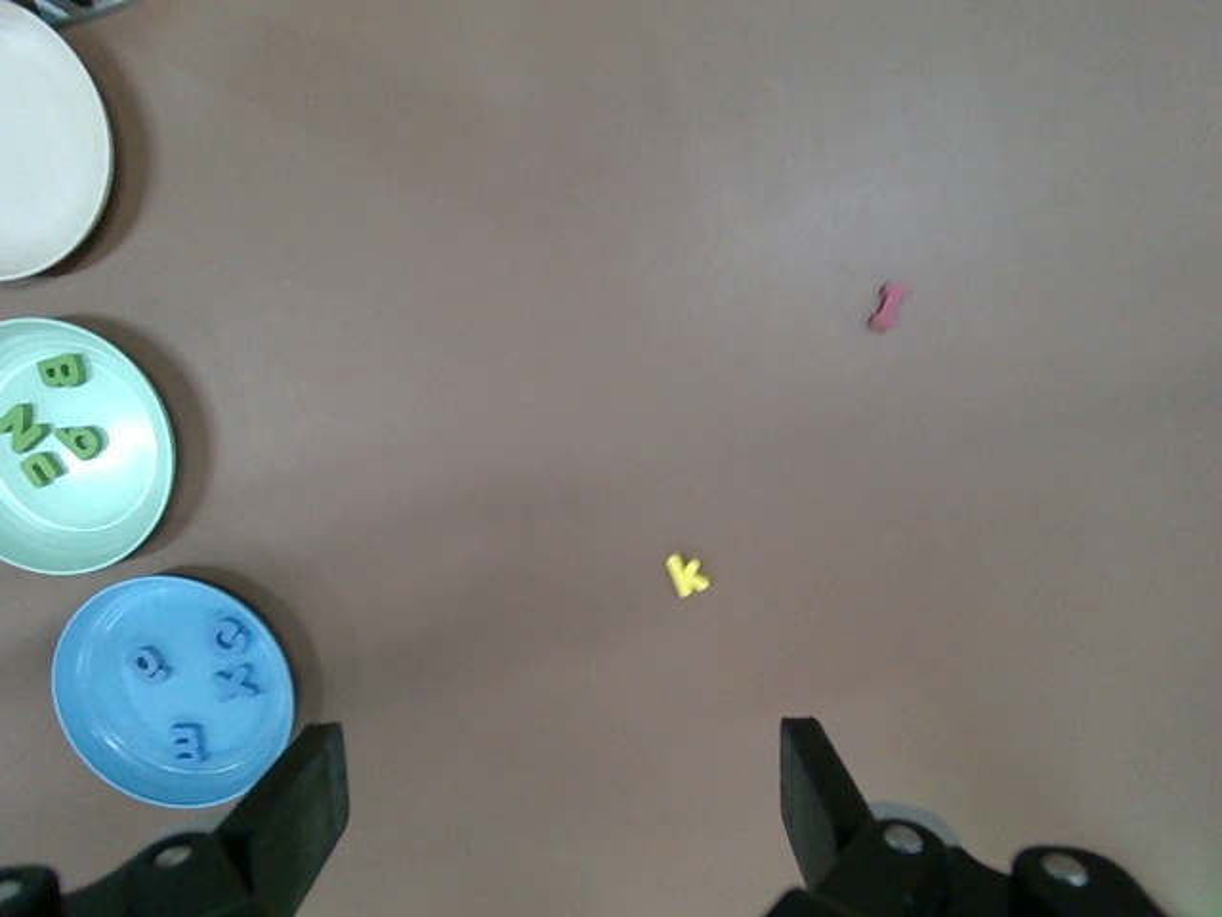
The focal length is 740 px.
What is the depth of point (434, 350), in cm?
55.3
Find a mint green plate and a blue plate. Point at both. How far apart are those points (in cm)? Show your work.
Mint green plate: at (79, 524), depth ≈ 58.4 cm
Blue plate: at (172, 679), depth ≈ 60.3 cm
Offset in the image plane ≈ 14.4 cm
Depth offset = 60.3 − 58.4 = 1.9 cm
Distance = √(offset in the image plane² + depth offset²) = √(14.4² + 1.9²) = 14.5 cm
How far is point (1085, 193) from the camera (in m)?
0.513
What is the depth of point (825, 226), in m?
0.525
